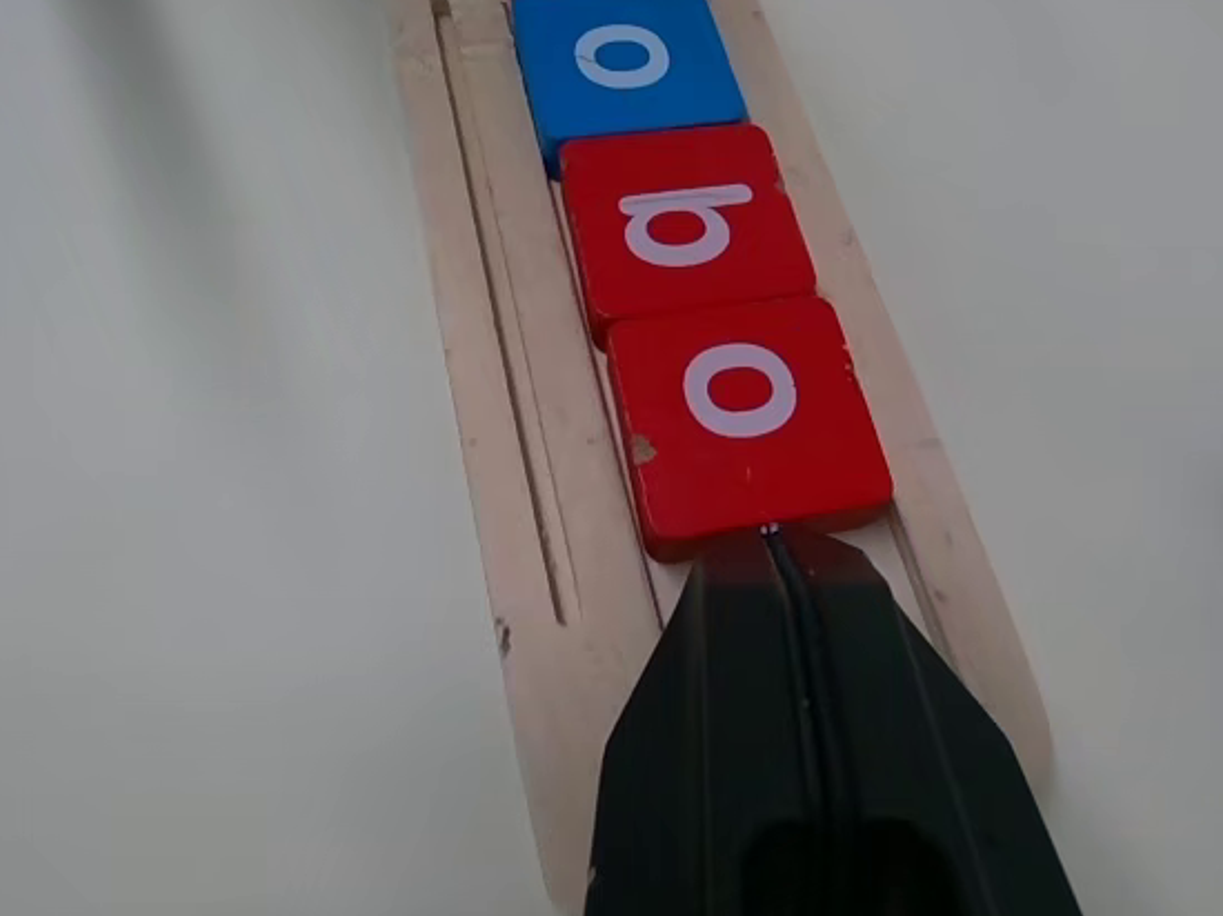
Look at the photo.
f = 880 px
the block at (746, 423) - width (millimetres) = 30
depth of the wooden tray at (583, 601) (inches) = 4.0
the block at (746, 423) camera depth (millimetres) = 103
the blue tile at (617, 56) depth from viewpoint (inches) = 5.0
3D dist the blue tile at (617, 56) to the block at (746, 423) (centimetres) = 6.3
